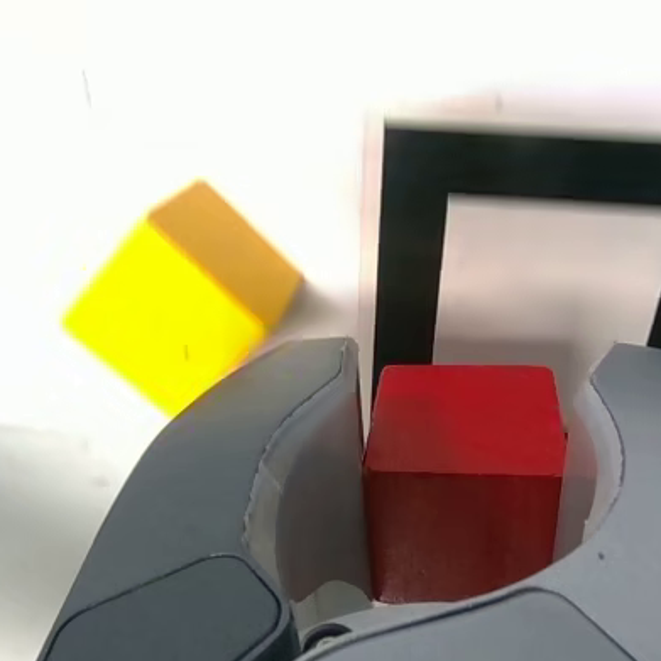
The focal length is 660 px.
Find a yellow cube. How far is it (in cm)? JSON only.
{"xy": [193, 288], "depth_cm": 15.5}
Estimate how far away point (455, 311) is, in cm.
19.3
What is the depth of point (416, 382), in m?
0.148
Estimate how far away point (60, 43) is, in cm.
16.8
